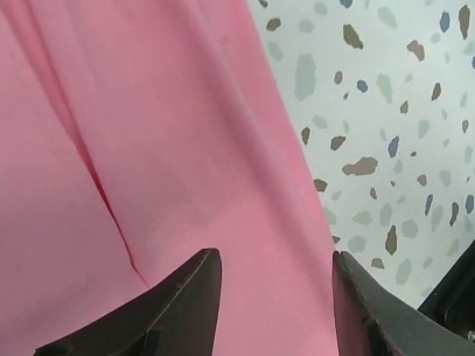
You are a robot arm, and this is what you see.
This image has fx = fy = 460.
Input: Align with the pink cloth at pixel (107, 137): left or right?
Output: Left, no doubt.
Input: Along the gripper's forward direction, how far do the fingertips have left to the pink cloth?
Output: That'd be 69 mm.
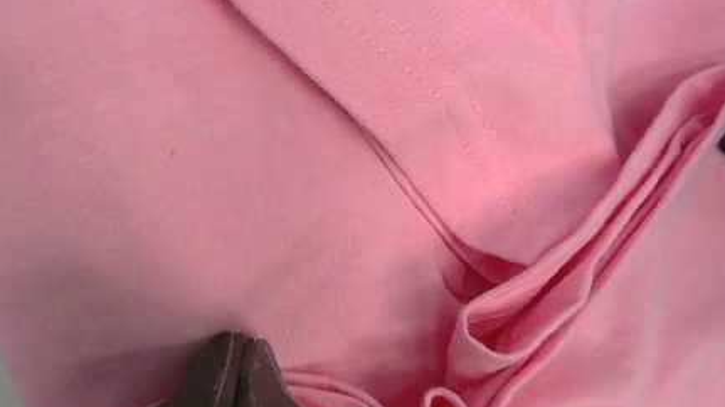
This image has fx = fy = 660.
Input: Align with the pink cloth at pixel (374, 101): left or right?
Output: Right, no doubt.
Input: Along the gripper's forward direction, how far do the fingertips have left to the pink cloth?
Output: That'd be 34 mm.
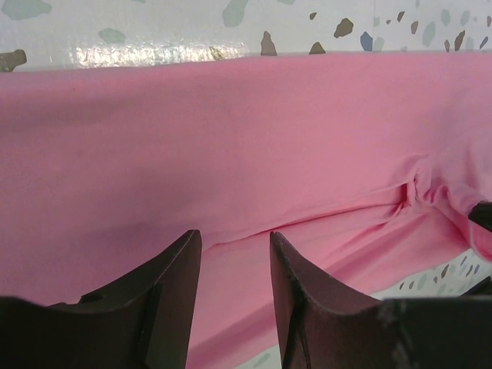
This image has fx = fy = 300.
Input: Align with the pink cloth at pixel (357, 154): left or right?
Output: Right, no doubt.
Input: Along the gripper's forward direction, how far do the fingertips have left to the pink cloth?
Output: That'd be 102 mm.
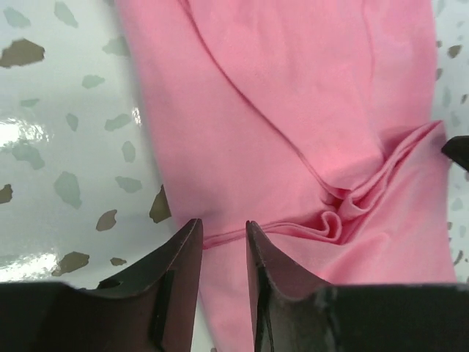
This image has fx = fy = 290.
Input: Align with the pink cloth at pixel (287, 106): left or right?
Output: Right, no doubt.
Input: Along the gripper's forward direction, how far do the fingertips have left to the pink cloth?
Output: That'd be 73 mm.
